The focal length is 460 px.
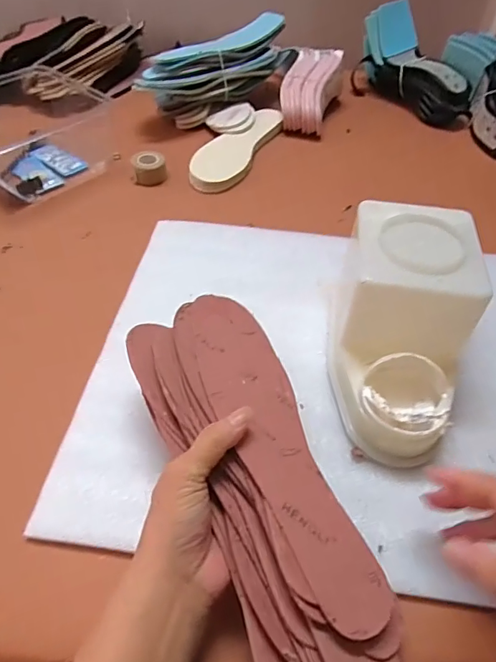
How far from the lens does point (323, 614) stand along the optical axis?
0.819ft

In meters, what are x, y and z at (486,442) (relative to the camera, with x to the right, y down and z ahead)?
(0.200, 0.093, 0.387)

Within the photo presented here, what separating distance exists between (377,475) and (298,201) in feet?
1.327

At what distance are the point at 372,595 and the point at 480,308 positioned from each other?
0.212 meters

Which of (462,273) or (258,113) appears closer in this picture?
(462,273)

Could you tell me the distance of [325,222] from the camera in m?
0.618

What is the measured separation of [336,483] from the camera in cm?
35.9

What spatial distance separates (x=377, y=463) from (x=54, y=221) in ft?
1.544

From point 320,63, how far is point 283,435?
65.4 centimetres

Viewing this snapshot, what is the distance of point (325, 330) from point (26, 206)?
419 mm

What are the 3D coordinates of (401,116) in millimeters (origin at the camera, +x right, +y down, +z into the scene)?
(257, -359, 775)

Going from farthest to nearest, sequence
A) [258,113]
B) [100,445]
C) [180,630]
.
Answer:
[258,113] → [100,445] → [180,630]

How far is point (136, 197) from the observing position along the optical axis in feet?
2.019

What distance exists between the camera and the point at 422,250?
372 millimetres

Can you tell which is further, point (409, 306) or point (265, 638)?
point (409, 306)

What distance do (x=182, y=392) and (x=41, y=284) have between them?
29.9 cm

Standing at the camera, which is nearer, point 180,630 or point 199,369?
point 180,630

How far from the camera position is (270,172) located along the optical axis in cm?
66.7

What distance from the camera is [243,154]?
661mm

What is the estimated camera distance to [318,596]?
255mm

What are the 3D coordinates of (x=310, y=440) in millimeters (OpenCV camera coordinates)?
(51, 90, 381)

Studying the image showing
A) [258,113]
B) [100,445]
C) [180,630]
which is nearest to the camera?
[180,630]

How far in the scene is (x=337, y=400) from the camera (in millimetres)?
401
